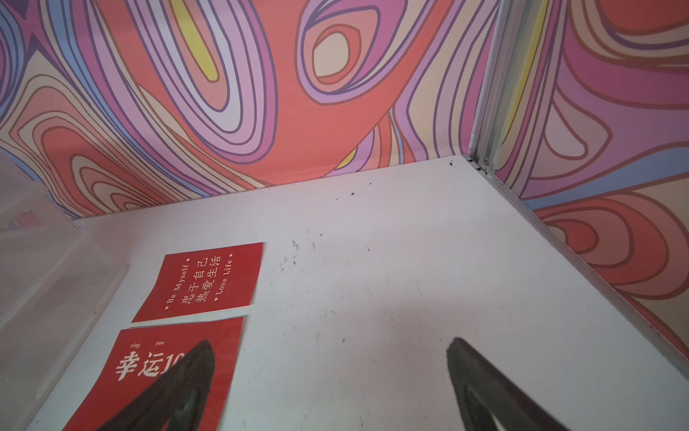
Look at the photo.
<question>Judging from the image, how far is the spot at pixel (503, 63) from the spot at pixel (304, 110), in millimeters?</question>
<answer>About 321 mm apart.</answer>
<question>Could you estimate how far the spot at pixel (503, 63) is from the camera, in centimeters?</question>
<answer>37.1 cm, roughly.</answer>
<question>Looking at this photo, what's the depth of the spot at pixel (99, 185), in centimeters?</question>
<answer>Depth: 48.8 cm.</answer>
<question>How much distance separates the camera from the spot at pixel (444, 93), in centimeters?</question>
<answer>Around 41.4 cm.</answer>
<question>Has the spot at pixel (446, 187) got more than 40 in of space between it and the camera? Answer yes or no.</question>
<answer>No.</answer>
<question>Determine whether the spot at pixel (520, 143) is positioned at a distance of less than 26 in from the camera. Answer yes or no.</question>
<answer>Yes.</answer>
